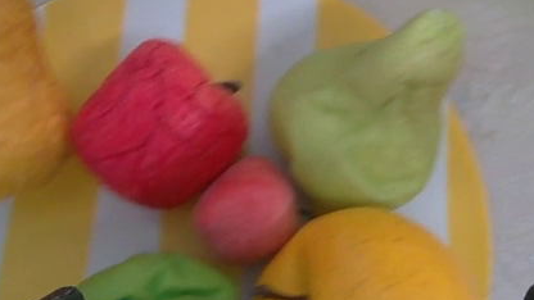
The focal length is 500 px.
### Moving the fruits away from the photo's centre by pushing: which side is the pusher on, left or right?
right

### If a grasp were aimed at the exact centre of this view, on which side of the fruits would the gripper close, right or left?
right

